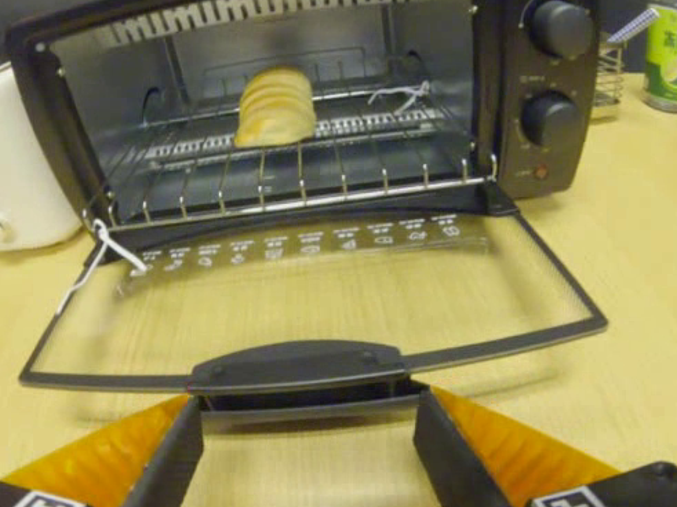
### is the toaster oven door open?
Yes, it's open.

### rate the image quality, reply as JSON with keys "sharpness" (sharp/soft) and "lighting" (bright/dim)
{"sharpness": "soft", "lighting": "bright"}

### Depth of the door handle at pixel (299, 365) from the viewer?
161 millimeters

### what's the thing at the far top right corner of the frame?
It's a green can or cylindrical container, partly cut off by the edge of the frame.

